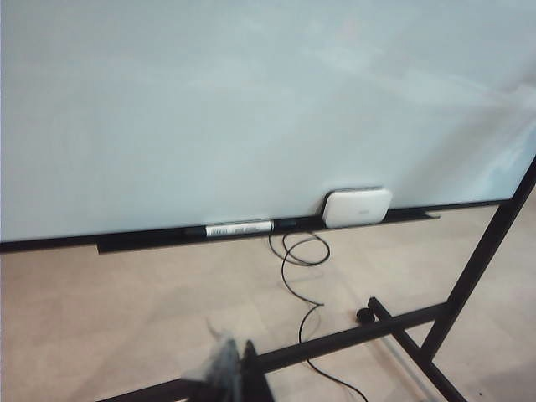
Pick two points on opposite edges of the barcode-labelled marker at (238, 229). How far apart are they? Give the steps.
Physical size ~ 10.6 cm
Edges: (205, 232), (273, 226)
Apparent size = sqrt((273 - 205)**2 + (232 - 226)**2) = 68 px
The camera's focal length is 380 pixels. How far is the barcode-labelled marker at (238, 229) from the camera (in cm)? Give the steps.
Distance = focal length * physical size / apparent size = 380 * 10.6 / 68 = 59.2 cm
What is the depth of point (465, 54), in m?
0.592
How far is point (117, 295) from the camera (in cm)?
131.4
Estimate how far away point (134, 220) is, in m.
0.502
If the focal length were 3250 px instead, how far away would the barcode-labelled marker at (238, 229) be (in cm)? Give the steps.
Distance = focal length * physical size / apparent size = 3250 * 10.6 / 68 = 506.6 cm
